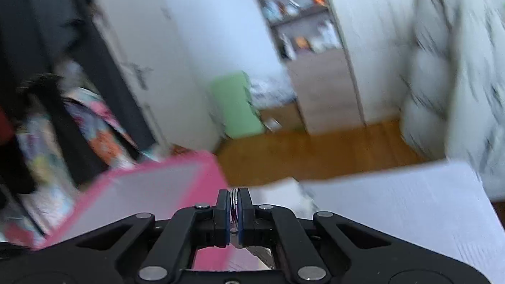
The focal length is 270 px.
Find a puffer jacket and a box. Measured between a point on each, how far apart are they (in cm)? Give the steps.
Puffer jacket: at (462, 108), depth ~ 45.1 cm
Box: at (280, 118), depth ~ 219.6 cm
Gap across the image ~ 16.1 cm
Depth gap = 219.6 - 45.1 = 174.5 cm
Straight-line distance = sqrt(gap across the image**2 + depth gap**2) = sqrt(16.1**2 + 174.5**2) = 175.2 cm
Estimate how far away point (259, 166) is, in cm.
194.1
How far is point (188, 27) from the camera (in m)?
2.246
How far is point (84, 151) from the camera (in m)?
0.941
